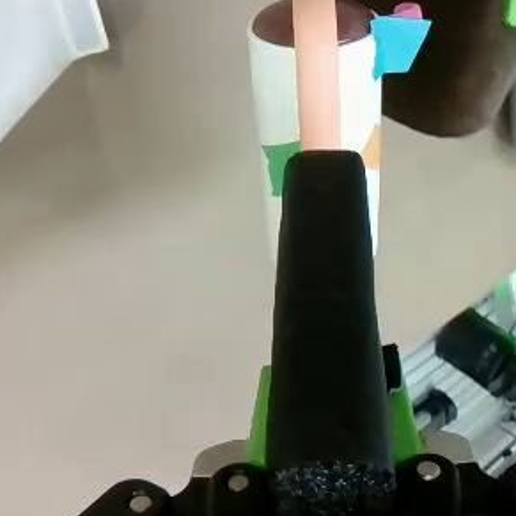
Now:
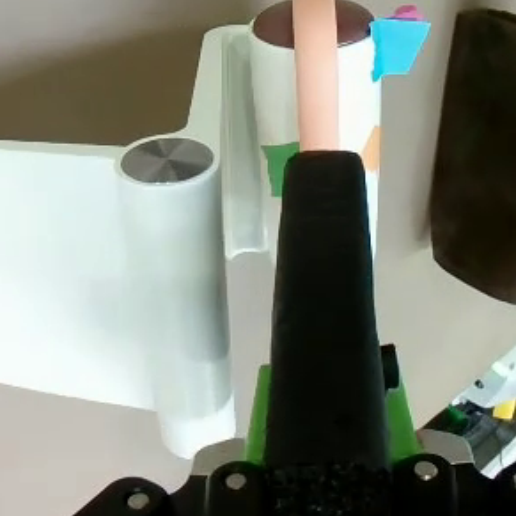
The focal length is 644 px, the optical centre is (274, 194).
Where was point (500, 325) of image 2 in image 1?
[513, 208]
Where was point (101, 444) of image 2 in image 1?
out of view
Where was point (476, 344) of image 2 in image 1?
[481, 227]
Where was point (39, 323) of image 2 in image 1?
out of view
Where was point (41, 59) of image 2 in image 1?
out of view
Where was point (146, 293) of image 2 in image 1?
out of view
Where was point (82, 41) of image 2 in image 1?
out of view
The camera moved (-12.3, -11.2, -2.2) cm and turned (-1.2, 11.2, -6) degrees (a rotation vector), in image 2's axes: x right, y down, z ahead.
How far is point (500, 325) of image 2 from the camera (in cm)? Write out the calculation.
Match in image 1: (513, 208)
Lens distortion: too large to triangulate
Estimated depth: about 60.1 cm
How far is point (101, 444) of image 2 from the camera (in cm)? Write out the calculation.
Match in image 1: out of view, so can't triangulate
Estimated depth: about 30.0 cm
